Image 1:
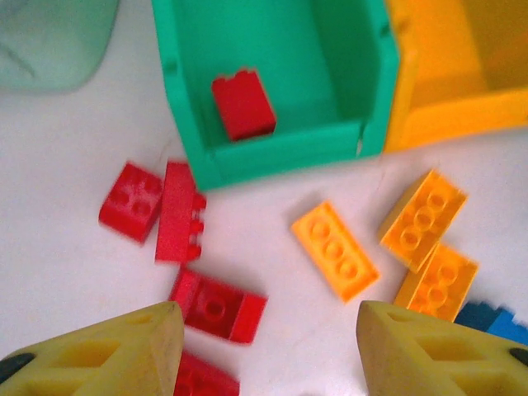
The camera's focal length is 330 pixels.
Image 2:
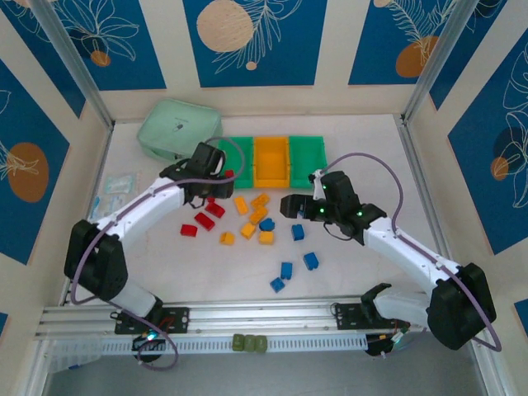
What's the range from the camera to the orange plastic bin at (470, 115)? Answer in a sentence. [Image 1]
It's 207 millimetres away.
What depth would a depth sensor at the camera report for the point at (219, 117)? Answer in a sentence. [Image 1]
I'd say 234 millimetres.
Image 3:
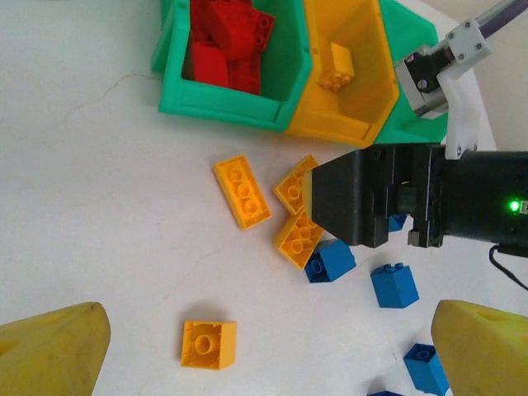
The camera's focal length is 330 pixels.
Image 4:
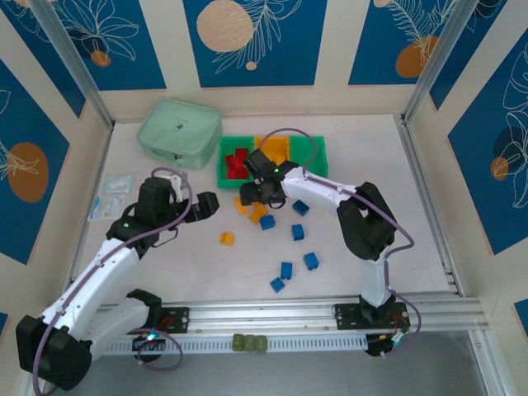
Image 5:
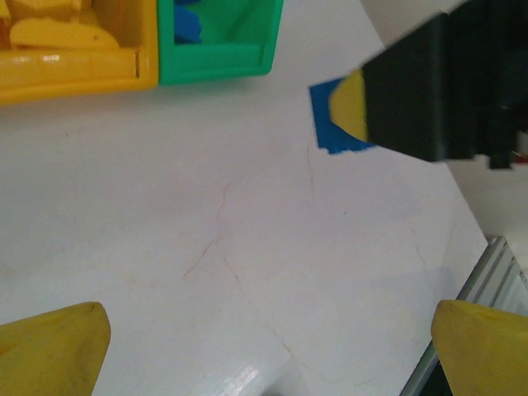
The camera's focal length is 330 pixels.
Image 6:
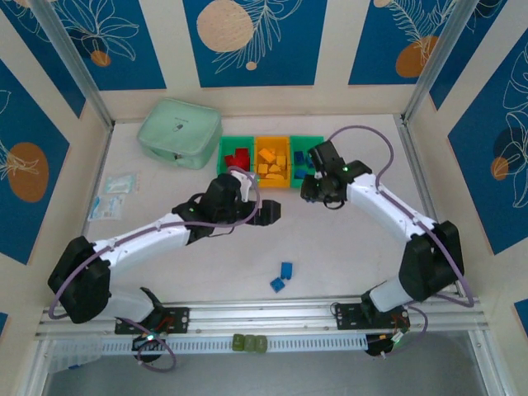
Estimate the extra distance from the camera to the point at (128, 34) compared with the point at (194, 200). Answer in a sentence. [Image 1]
The gap is 41 millimetres.
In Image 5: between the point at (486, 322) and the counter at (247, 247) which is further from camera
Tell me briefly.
Probably the counter at (247, 247).
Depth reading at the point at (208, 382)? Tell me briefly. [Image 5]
230 millimetres or so.
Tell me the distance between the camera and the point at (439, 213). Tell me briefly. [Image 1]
Depth: 218 millimetres.
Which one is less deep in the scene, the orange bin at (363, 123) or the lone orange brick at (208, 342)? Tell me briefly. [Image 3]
The lone orange brick, I think.
